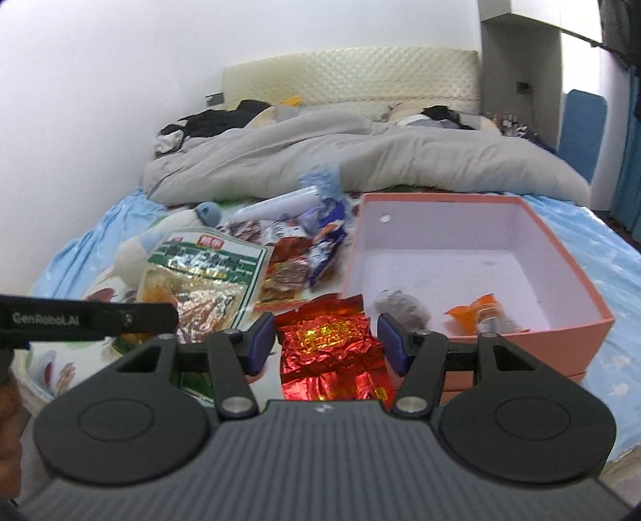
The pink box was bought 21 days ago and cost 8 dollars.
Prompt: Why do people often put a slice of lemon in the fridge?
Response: People do it because lemon can help absorb or mask unpleasant smells.

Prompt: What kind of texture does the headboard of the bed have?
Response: Quilted, padded texture

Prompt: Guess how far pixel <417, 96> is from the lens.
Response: The camera is 1.727 m from pixel <417, 96>.

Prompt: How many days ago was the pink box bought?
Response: The pink box was bought 21 days ago.

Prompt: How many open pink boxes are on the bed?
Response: One

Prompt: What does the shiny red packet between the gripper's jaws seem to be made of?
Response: It seems to be made of crinkly foil or metallic plastic film.

